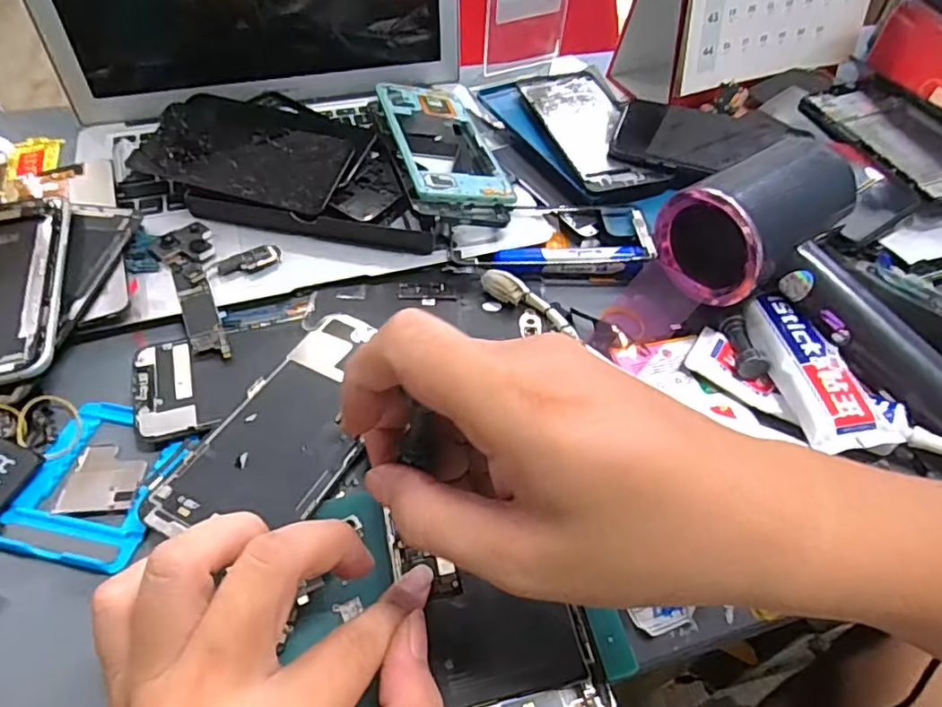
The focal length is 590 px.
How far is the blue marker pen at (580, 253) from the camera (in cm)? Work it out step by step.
Edge pixels: (492, 257), (649, 254)
Real size across the view: about 10.7 cm
Size in the image = sqrt((649 - 492)^2 + (257 - 254)^2) = 157 px
Distance from the camera = focal length * real size / size in the image = 590 * 10.7 / 157 = 40.2 cm
